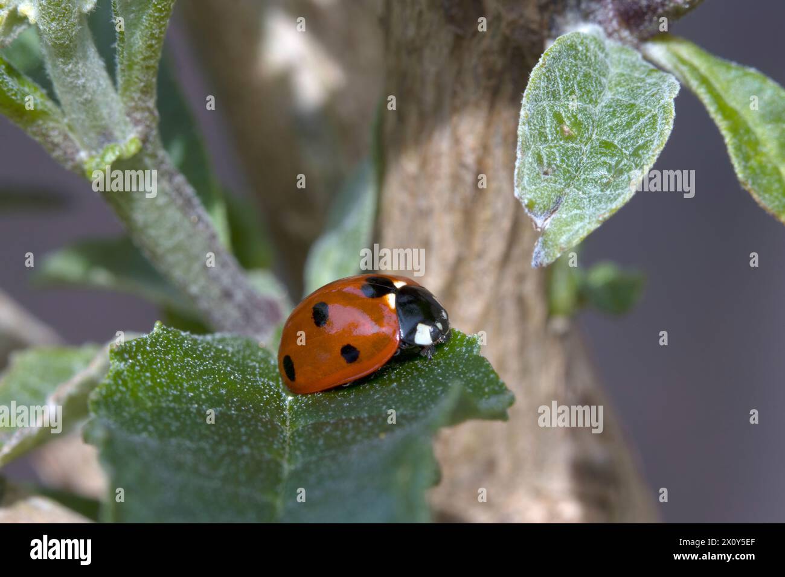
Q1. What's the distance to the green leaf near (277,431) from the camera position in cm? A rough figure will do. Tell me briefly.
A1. Roughly 5 cm from the viewpoint.

